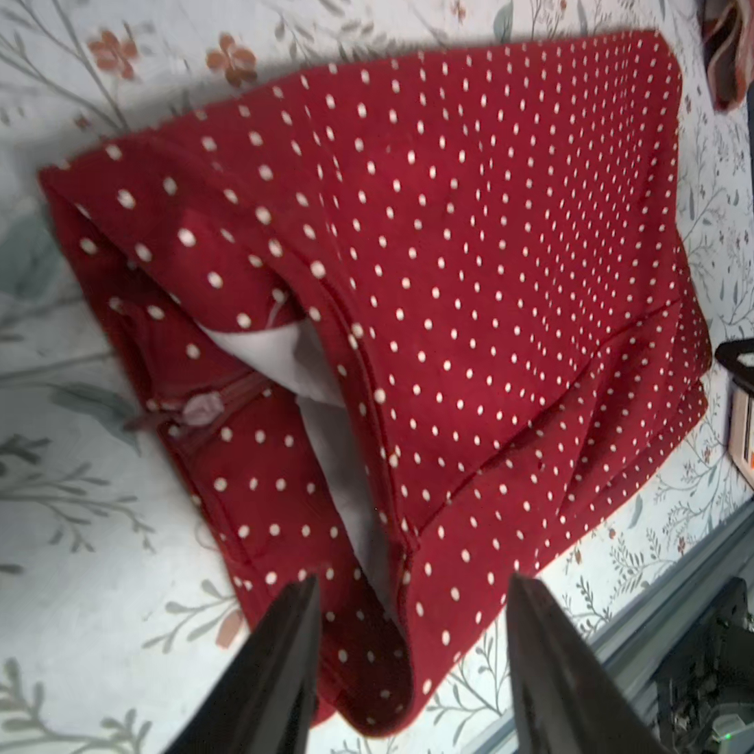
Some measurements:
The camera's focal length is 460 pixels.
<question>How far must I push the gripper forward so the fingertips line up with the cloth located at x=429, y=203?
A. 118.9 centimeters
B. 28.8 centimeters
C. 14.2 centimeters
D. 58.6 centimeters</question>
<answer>C</answer>
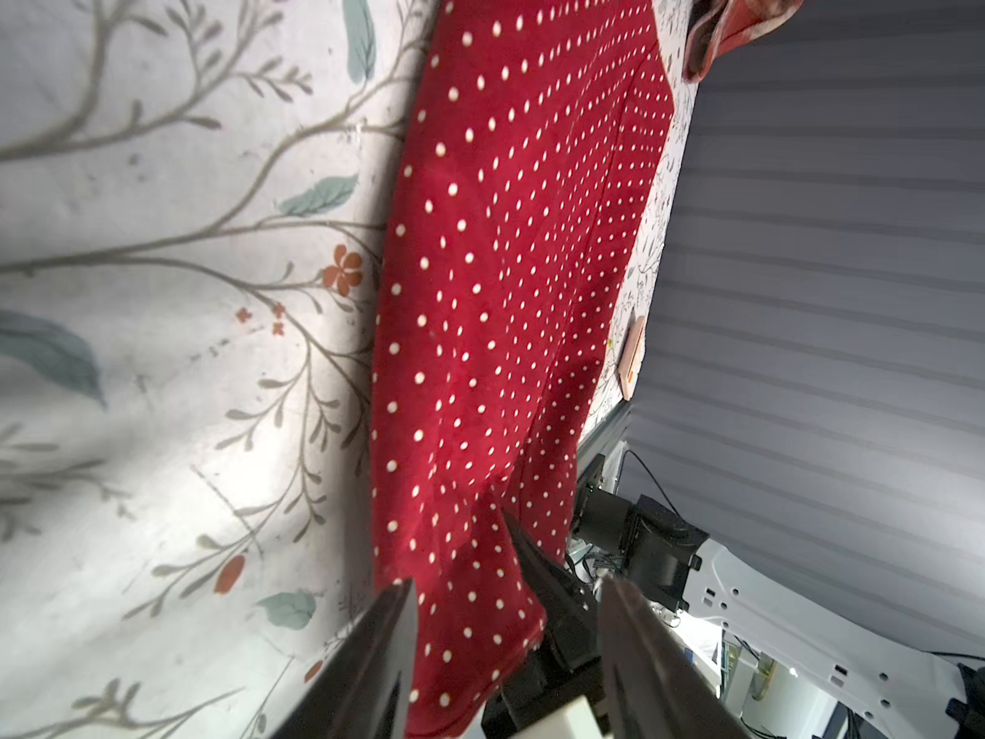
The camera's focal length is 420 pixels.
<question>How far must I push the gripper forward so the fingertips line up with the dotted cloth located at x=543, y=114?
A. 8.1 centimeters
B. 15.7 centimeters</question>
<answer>B</answer>
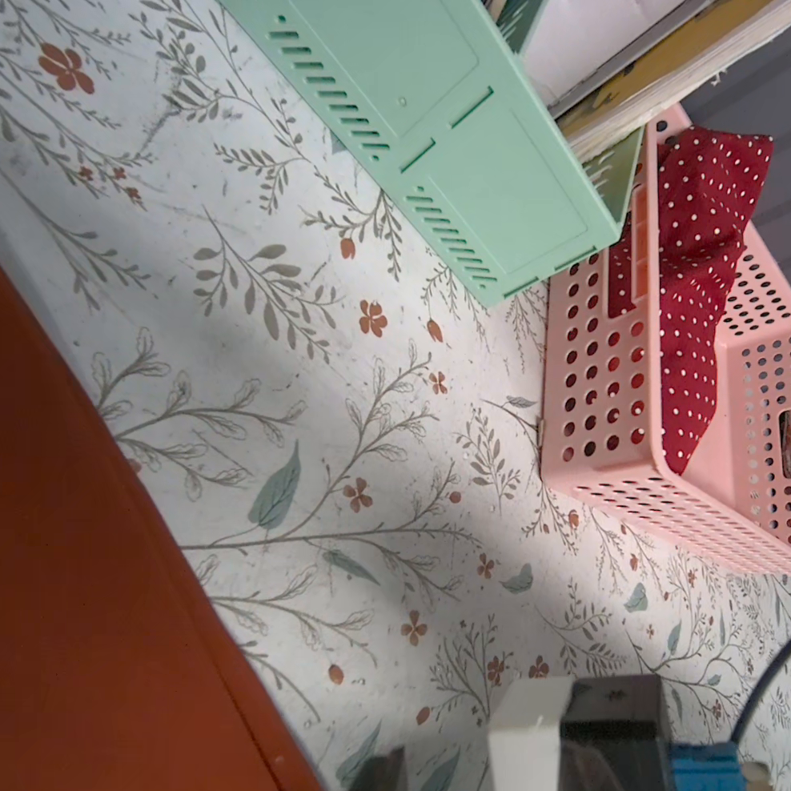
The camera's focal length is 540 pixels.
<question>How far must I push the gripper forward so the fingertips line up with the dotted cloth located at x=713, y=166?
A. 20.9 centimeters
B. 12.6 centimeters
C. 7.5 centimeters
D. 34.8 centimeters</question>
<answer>D</answer>
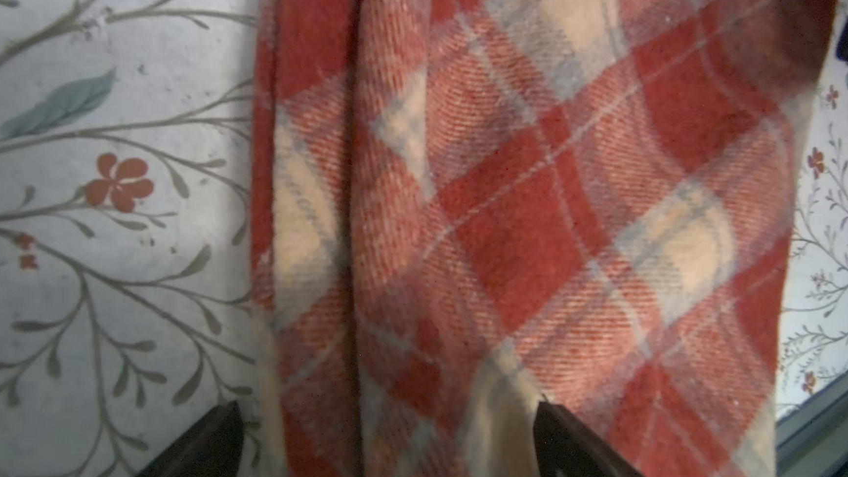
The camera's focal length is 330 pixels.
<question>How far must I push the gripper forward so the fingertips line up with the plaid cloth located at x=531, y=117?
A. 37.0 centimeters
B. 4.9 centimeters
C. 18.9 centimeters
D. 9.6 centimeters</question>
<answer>B</answer>
